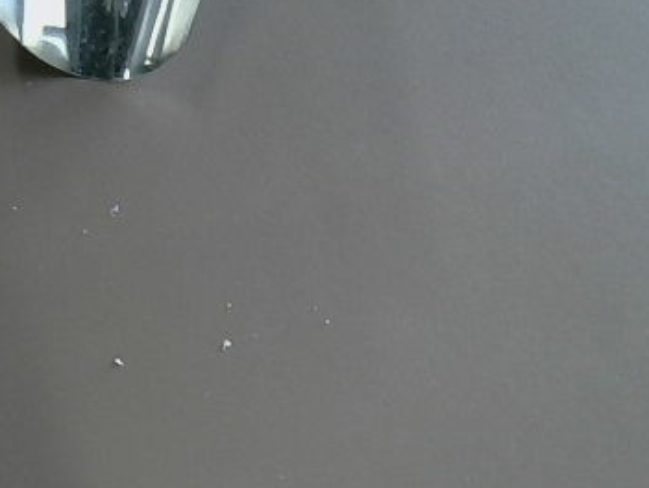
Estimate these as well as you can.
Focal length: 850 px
what is distance of point (563, 195) to the camera
Measure in centimeters.
32.8

For this image, determine the depth of point (452, 158). Measure in centimeters.
32.3

I'd like to know the distance between point (563, 195) and point (635, 10). Measure in centimeters.
7.4

distance point (452, 158) and point (320, 128)
Measure in centimeters.
5.0

What depth does the camera see point (575, 396) at? Measure in centimeters.
32.6

From where this photo was taken, how far away is point (320, 128)? Measure in centimeters.
31.7

What distance separates point (585, 198) from the camera? Measure in centimeters.
32.9

